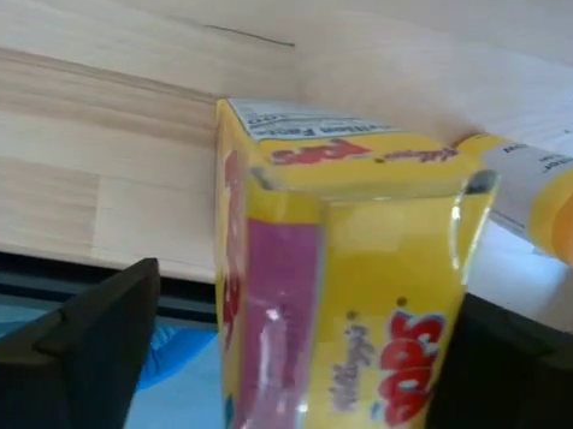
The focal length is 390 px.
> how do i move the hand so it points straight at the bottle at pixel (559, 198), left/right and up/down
0.097 m right, then 0.014 m up
